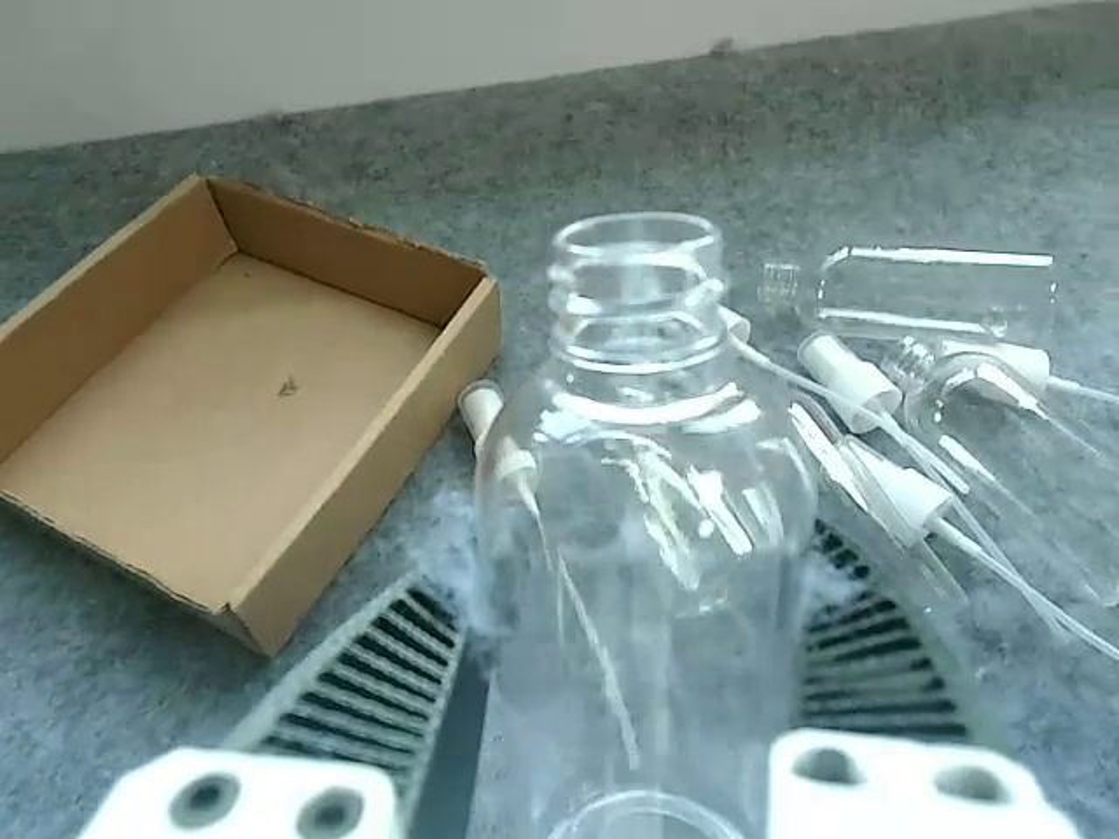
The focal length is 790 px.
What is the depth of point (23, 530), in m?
0.29
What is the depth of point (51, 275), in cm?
37.0
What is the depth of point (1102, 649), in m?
0.26
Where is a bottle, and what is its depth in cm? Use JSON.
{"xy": [868, 292], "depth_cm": 35.5}
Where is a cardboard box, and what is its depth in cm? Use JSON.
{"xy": [235, 380], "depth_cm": 32.7}
